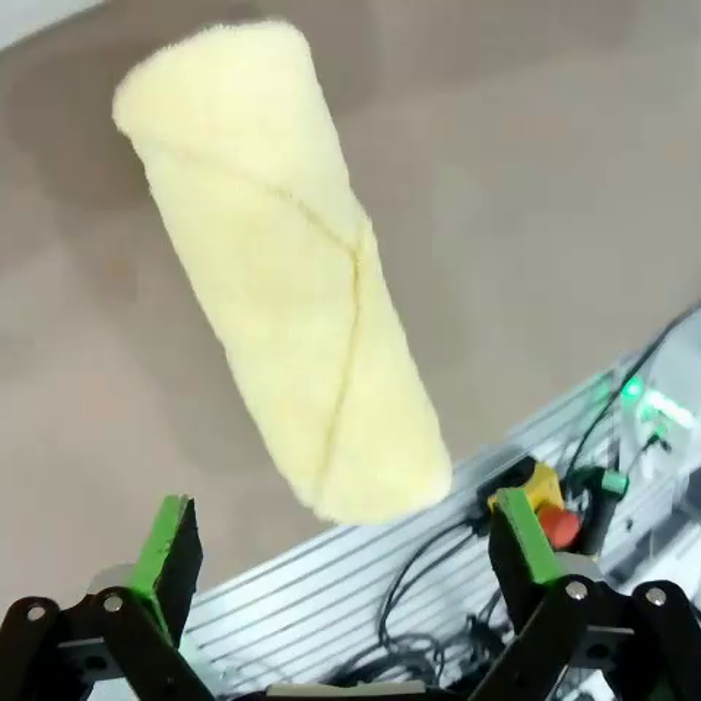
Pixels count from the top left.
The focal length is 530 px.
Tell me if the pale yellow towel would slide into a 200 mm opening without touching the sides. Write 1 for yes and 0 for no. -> 1
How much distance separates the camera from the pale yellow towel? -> 208 mm
